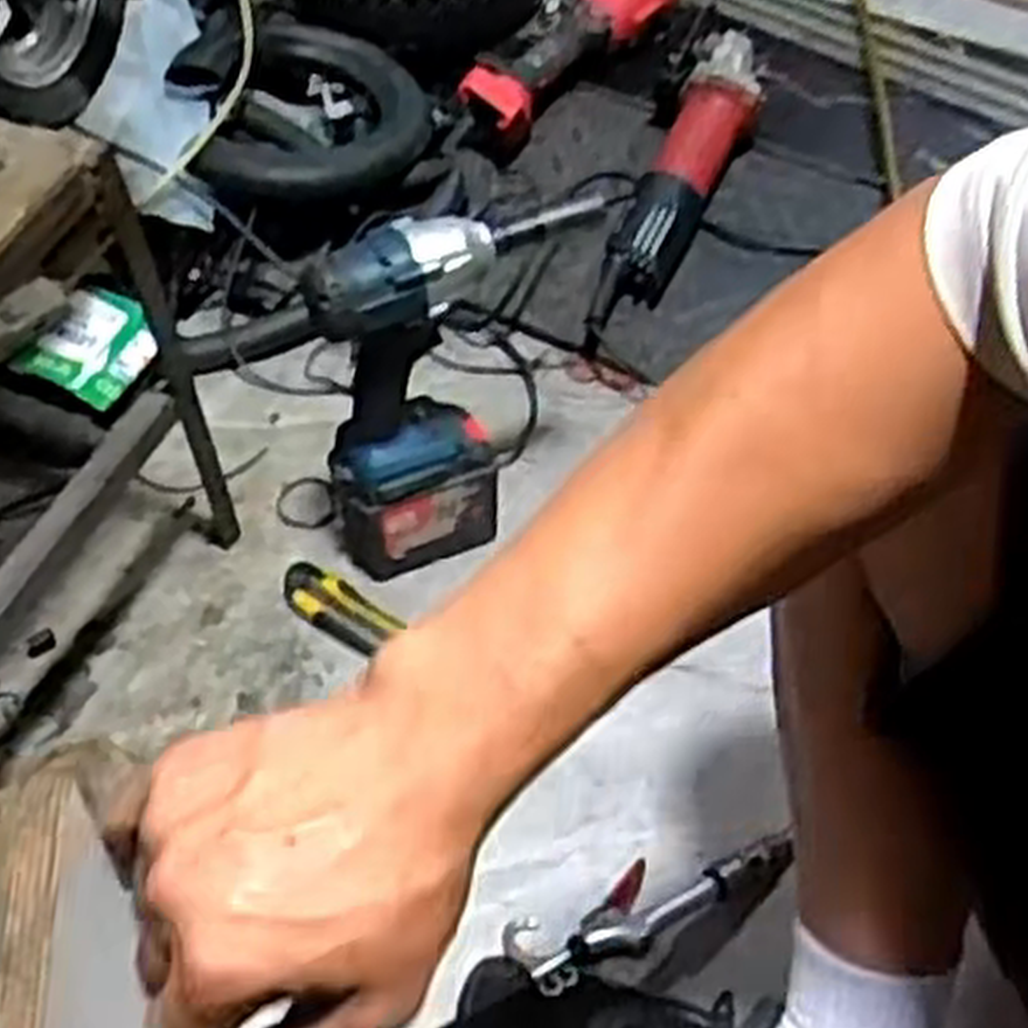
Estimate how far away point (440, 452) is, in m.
0.956
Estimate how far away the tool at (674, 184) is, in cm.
122.0
